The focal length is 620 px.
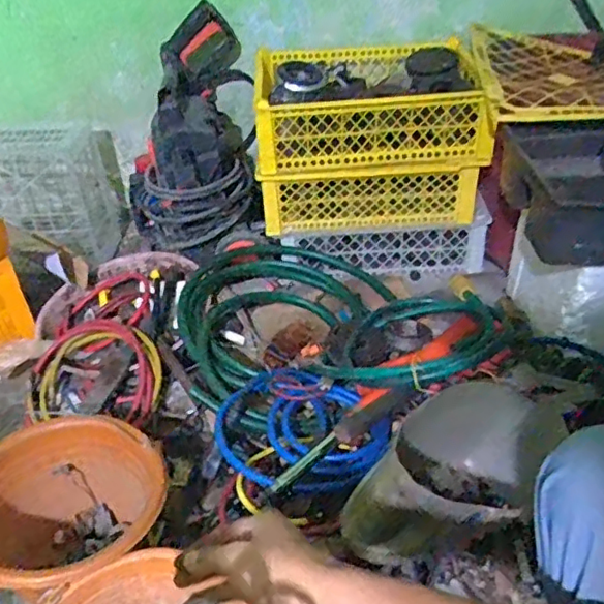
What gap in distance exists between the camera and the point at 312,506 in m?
0.804

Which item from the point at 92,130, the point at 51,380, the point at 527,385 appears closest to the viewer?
the point at 527,385

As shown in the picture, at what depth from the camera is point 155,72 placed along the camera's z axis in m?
1.346

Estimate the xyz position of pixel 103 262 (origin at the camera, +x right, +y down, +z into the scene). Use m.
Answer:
(-0.415, -0.084, 1.294)

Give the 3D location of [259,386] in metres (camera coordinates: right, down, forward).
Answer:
(-0.067, 0.132, 0.966)

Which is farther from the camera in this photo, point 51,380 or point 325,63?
point 325,63

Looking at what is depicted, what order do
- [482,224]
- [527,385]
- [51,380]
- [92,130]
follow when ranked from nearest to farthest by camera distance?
1. [527,385]
2. [51,380]
3. [482,224]
4. [92,130]

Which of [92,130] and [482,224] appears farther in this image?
[92,130]

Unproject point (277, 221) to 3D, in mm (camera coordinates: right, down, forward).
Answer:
(-47, -155, 1191)

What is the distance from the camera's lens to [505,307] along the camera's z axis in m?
1.234

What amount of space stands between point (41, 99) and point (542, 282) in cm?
107.7

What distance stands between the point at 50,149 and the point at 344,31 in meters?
0.645

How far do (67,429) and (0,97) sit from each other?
2.715 ft

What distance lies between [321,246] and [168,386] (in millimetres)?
416

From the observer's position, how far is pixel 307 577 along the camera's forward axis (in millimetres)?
395

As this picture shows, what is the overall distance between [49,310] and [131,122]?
1.554ft

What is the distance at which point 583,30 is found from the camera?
4.030 feet

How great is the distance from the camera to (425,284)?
4.263 feet

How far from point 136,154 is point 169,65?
0.311m

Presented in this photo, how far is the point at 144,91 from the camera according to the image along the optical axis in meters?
1.364

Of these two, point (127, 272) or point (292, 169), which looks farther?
point (127, 272)

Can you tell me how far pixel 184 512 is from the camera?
917mm

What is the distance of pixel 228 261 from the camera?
1.247 m
